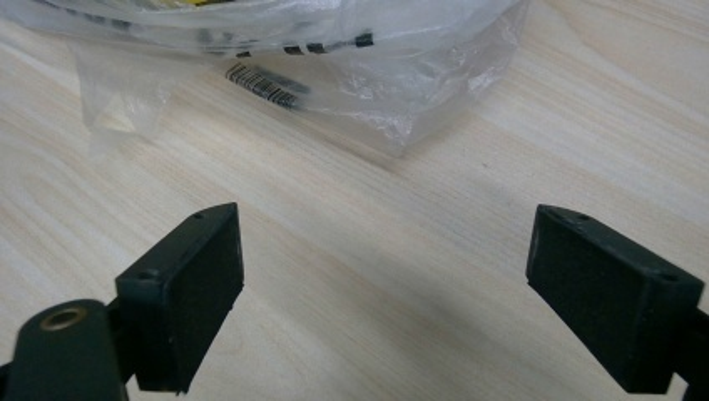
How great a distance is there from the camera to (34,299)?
14.9cm

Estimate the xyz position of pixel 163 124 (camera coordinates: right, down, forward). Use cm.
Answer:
(-8.6, -3.4, 16.4)

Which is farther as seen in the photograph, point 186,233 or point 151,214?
point 151,214

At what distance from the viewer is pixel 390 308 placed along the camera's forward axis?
13.6 centimetres

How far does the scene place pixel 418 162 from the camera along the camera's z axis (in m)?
0.15

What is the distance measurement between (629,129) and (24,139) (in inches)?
10.44

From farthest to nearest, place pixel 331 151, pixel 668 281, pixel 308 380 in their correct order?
pixel 331 151 → pixel 308 380 → pixel 668 281

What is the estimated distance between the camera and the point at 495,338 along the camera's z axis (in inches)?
5.12

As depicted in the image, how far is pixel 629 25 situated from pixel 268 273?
0.608 ft

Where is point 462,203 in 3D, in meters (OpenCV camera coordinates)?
(0.043, 0.001, 0.143)

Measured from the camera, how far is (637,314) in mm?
65

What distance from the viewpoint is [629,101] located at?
0.15 m

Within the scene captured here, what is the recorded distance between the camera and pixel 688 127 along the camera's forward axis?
0.14m

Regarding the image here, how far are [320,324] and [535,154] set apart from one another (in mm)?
108

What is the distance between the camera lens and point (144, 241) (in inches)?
5.95

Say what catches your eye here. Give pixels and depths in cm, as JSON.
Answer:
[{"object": "bag", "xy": [293, 50], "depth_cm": 12.8}]

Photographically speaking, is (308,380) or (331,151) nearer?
(308,380)

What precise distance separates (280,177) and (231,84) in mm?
52
